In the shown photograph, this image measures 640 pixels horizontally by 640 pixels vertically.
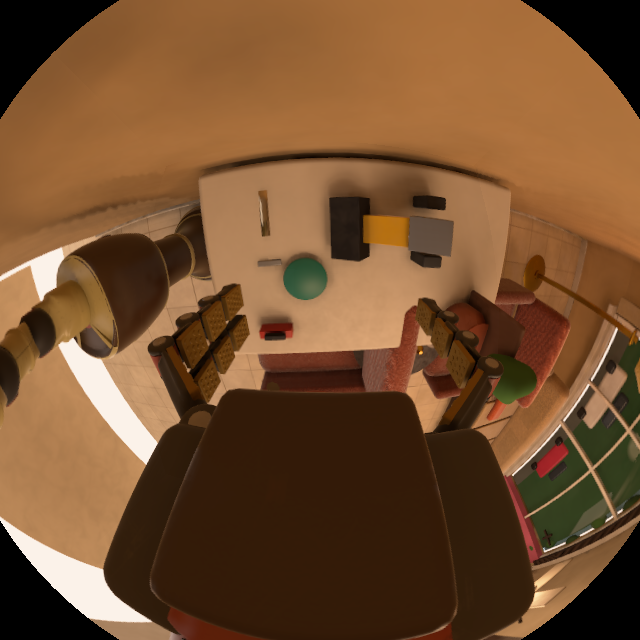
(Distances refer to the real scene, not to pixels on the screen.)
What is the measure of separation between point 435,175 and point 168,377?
0.732 m

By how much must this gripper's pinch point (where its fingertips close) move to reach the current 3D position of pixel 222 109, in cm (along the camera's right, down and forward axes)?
(-14.2, -28.2, 2.9)

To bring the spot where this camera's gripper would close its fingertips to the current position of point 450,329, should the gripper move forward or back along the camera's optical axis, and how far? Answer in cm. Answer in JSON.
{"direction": "back", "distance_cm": 5.1}

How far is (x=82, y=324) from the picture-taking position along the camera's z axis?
15.62 inches

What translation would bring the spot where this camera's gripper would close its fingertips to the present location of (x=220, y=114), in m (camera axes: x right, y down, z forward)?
(-0.152, -0.289, 0.042)

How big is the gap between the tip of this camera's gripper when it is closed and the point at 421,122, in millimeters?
374

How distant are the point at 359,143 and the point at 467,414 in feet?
1.897

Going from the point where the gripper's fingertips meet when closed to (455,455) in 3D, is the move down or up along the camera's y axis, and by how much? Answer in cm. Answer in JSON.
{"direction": "down", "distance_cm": 3.9}

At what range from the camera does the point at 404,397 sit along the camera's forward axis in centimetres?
3.1

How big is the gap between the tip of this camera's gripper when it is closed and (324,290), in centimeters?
51.1

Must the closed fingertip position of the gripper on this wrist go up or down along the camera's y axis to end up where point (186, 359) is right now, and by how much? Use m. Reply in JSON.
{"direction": "down", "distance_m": 0.028}

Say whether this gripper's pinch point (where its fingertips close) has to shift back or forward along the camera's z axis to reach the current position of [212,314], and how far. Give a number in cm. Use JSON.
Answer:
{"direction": "back", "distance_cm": 4.5}

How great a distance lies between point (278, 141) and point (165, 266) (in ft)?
2.015

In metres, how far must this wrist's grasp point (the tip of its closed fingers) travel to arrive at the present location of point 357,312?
0.553

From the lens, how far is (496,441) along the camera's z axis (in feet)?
6.589

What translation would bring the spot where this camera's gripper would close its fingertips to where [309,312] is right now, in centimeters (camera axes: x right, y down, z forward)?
(-4.0, -1.5, 53.7)

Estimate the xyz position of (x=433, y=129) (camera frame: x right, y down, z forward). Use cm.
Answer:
(20.6, -34.5, 27.3)

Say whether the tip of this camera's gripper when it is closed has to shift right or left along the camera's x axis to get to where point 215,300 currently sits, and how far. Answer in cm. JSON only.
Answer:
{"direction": "left", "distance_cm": 7.4}

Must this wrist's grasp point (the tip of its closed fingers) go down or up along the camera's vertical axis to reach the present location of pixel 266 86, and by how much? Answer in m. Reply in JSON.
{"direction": "up", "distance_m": 0.265}

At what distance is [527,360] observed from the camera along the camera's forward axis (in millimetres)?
1118
